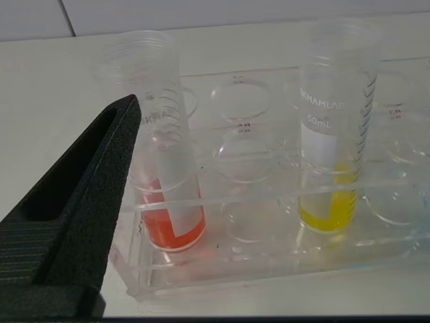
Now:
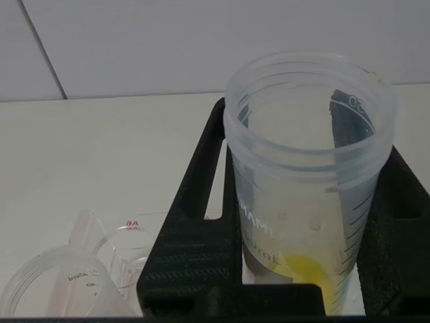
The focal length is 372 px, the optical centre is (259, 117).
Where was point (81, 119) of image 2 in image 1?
[91, 54]
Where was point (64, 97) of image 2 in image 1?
[73, 34]
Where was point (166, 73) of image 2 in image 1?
[175, 6]
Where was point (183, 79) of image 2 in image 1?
[192, 12]
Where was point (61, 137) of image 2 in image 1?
[72, 69]
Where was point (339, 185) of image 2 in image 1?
moved
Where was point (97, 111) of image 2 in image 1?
[106, 46]
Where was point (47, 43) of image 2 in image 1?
out of view
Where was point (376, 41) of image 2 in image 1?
out of view
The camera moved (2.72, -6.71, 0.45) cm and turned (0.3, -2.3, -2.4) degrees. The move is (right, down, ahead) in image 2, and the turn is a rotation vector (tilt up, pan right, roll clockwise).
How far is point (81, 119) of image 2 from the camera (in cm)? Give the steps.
In image 1: (91, 54)
Lens distortion: small
Corrected for the turn = (91, 54) rotated by (-0.3, 2.3, 2.4) degrees = (111, 51)
Disparity in y = 51 - 119 = -68 px
Pixels from centre = 51 - 117 = -66 px
Depth = (focal length * move down - pixels from centre * move ahead) / disparity = (372 * (-6.71) - (-66) * 0.45) / (-68) = (-2496.12 - (-29.7)) / (-68) = -2466.42 / (-68) = 36.3 cm
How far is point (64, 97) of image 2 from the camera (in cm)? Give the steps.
In image 1: (73, 34)
Lens distortion: small
Corrected for the turn = (73, 34) rotated by (-0.3, 2.3, 2.4) degrees = (95, 30)
Disparity in y = 30 - 97 = -67 px
Pixels from centre = 30 - 117 = -87 px
Depth = (focal length * move down - pixels from centre * move ahead) / disparity = (372 * (-6.71) - (-87) * 0.45) / (-67) = (-2496.12 - (-39.15)) / (-67) = -2456.97 / (-67) = 36.7 cm
